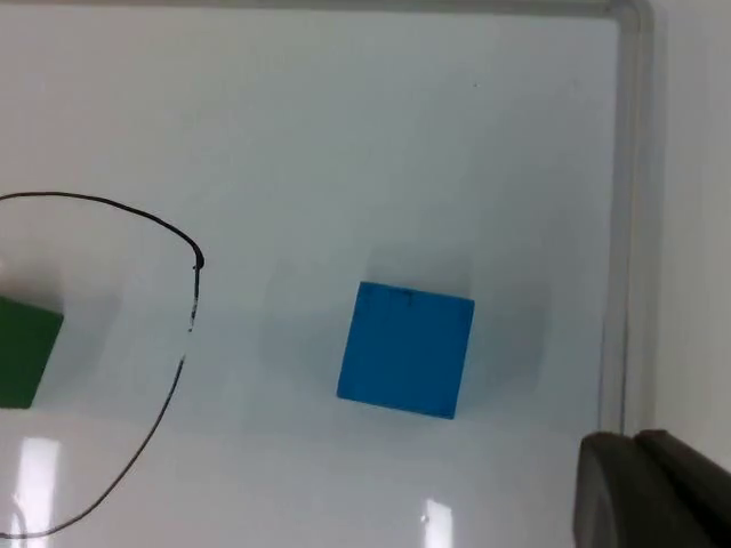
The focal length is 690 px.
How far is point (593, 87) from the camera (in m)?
0.35
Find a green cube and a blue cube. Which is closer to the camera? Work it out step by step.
Green cube: pixel (26, 351), depth: about 34.2 cm
Blue cube: pixel (407, 348), depth: about 28.4 cm
Depths: 28.4 < 34.2
Answer: blue cube
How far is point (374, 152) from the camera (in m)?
0.36
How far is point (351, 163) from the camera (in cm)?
36.0
